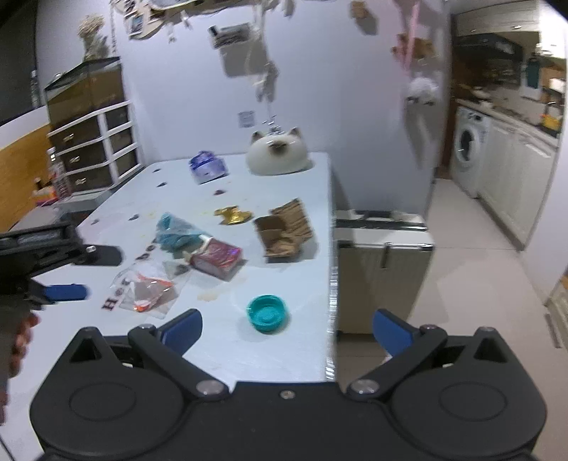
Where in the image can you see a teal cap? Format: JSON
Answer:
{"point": [267, 313]}
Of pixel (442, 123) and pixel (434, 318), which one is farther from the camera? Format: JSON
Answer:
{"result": "pixel (434, 318)"}
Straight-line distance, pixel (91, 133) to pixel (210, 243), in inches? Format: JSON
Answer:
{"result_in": 27.6}
